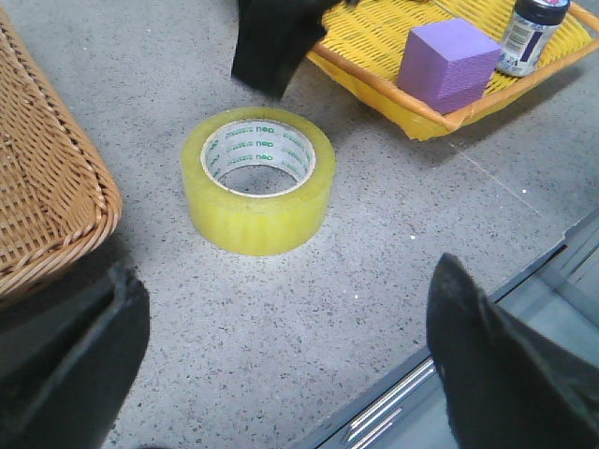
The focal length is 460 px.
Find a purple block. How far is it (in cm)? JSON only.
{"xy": [448, 61], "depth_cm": 38.5}
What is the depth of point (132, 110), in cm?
42.3
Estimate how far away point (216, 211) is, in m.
0.302
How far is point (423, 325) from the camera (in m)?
0.304
